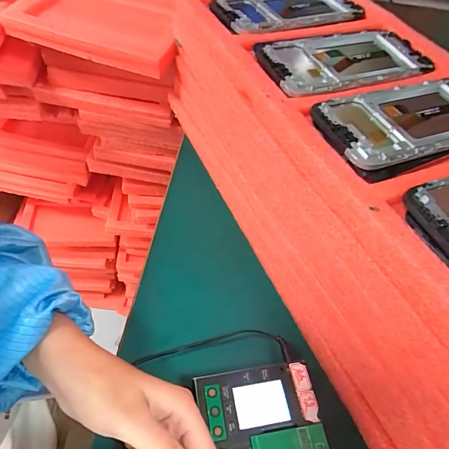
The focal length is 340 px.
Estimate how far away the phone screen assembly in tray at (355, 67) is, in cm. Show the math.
Edge pixels: (265, 71), (420, 53)
True size ≈ 14.1 cm
Size in the image = √((420 − 265)² + (71 − 53)²) = 156 px
Depth = focal length × true size / size in the image = 340 × 14.1 / 156 = 30.7 cm
